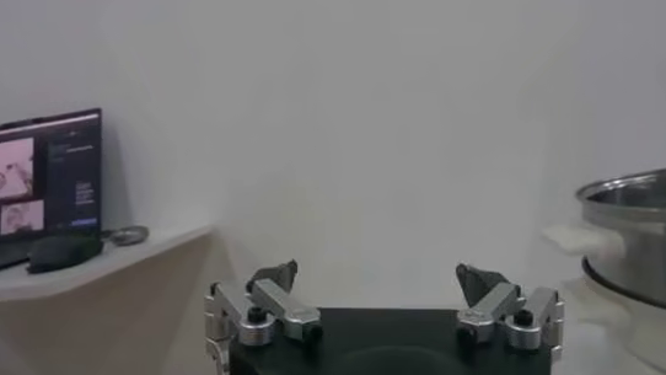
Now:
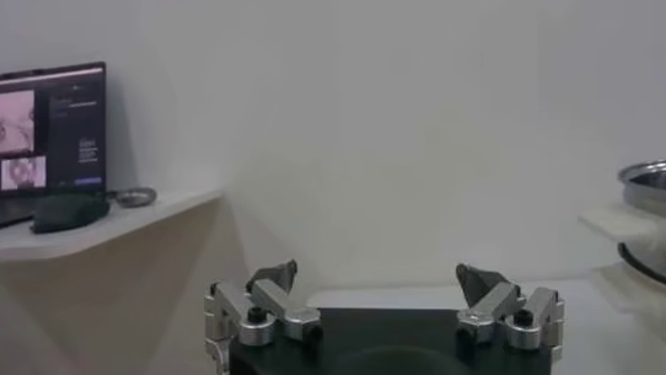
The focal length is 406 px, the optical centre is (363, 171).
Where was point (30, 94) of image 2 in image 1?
[29, 141]
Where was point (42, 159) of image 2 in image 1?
[40, 203]
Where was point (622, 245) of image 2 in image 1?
[585, 260]
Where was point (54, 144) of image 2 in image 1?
[52, 188]
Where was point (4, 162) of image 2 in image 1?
[3, 208]
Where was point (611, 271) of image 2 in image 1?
[575, 284]
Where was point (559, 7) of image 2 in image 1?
[524, 39]
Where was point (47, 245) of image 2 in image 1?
[42, 284]
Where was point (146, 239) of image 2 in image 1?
[141, 276]
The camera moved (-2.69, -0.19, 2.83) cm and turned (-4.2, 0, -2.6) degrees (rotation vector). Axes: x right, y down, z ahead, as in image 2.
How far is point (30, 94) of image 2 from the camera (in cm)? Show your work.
Same point in image 1: (29, 141)
Lens distortion: small
Without the rotation = (29, 141) rotated by (4.2, 0, 2.6) degrees = (28, 96)
Parallax in x = 28 - 30 = -2 px, too small to triangulate
Depth ~ 76.9 cm
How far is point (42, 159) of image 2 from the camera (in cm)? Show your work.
Same point in image 1: (40, 203)
Lens distortion: small
Without the rotation = (40, 203) rotated by (4.2, 0, 2.6) degrees = (40, 159)
Parallax in x = 40 - 42 = -2 px, too small to triangulate
Depth ~ 75.2 cm
